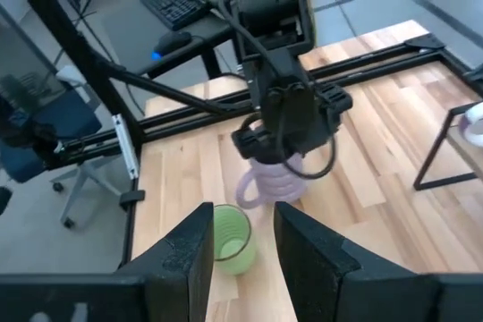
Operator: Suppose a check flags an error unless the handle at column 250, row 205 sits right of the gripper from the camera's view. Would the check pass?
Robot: Yes
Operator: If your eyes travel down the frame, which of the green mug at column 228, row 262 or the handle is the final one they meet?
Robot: The green mug
